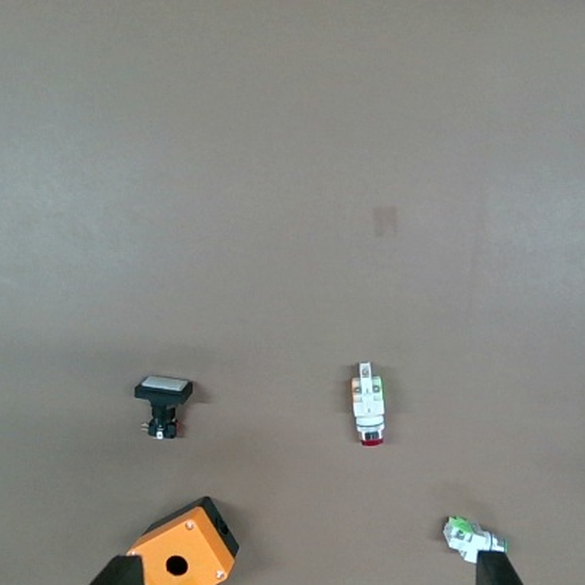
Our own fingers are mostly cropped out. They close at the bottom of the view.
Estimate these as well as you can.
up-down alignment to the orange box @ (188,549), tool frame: 0.161 m down
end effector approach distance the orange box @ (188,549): 0.367 m
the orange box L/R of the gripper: Left
